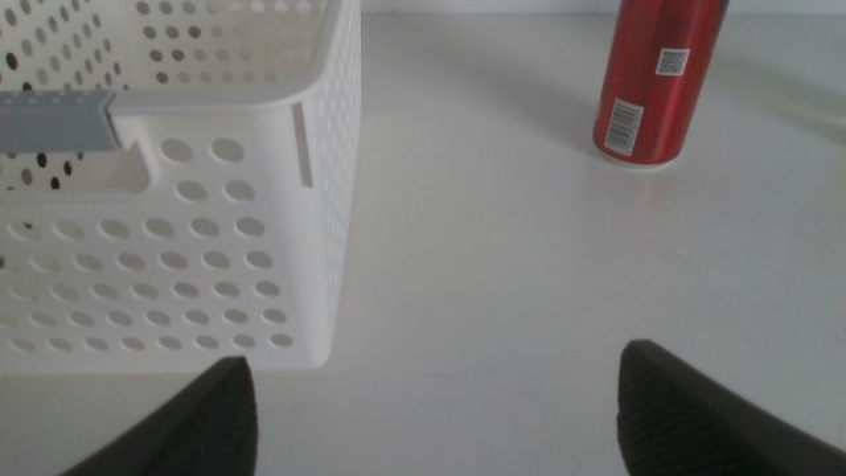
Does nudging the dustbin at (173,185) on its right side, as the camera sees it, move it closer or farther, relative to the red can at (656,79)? Farther.
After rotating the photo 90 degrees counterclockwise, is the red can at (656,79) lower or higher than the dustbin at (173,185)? Higher.
